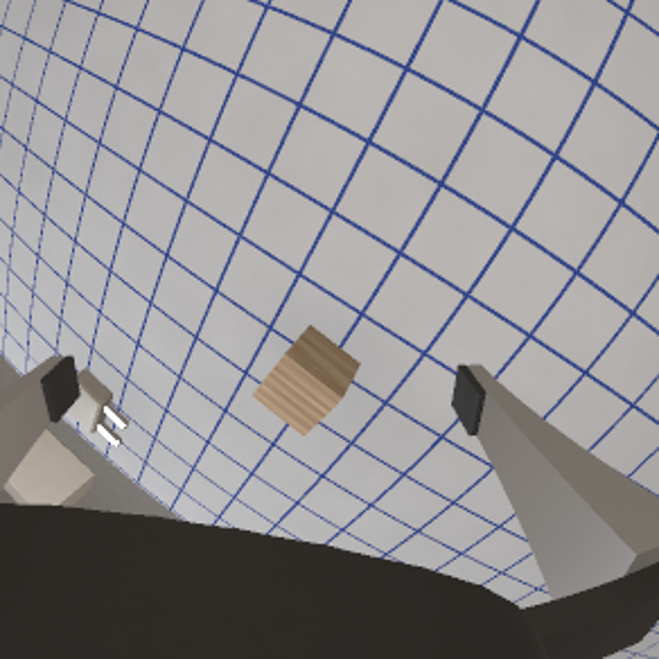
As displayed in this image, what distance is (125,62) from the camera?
0.16 metres

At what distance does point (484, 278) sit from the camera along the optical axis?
0.16 meters

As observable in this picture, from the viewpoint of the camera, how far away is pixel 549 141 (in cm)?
13.1

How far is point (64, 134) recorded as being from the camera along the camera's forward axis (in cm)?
19.1

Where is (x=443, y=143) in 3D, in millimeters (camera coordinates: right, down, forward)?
(41, -63, 143)

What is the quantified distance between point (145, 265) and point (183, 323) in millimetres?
35

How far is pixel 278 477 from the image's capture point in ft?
0.78

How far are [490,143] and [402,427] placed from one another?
0.12m

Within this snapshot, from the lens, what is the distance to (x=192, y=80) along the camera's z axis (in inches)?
6.25

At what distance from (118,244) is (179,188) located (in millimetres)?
52

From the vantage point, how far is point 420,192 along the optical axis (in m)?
0.15

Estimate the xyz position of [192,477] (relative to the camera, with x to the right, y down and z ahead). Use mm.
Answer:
(-82, 95, 263)

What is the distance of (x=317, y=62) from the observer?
0.14m
